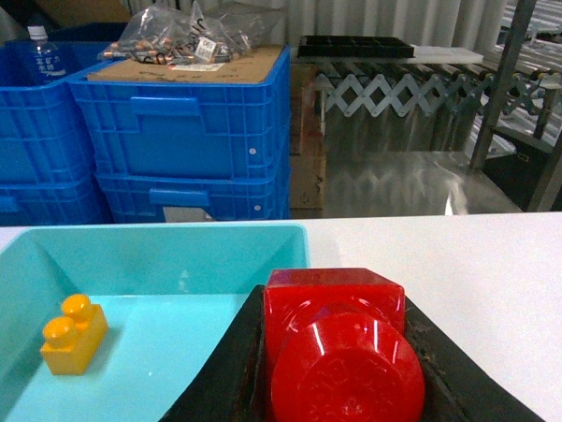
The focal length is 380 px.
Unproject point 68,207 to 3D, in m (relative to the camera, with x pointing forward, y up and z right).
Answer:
(0.654, 0.006, -0.366)

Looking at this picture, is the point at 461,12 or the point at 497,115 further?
the point at 461,12

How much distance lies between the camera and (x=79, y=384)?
0.362m

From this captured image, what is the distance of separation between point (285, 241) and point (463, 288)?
0.832ft

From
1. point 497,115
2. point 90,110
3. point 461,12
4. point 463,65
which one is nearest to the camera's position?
point 90,110

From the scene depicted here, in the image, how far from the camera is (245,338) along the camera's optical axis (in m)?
0.076

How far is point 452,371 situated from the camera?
0.067 meters

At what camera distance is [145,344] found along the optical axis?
401 mm

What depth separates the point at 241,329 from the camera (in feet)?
0.255

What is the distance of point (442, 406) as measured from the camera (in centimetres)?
6.7

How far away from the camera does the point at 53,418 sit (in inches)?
13.16

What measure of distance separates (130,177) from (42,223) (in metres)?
0.179

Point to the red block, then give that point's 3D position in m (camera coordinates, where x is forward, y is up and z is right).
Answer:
(338, 349), at (0.065, -0.024, 0.010)

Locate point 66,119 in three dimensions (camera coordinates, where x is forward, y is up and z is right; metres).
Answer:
(0.605, 0.145, -0.339)

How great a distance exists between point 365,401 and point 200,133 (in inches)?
22.94

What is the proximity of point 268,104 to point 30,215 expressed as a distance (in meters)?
0.456

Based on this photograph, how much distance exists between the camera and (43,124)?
58.3 cm

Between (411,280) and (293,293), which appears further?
(411,280)
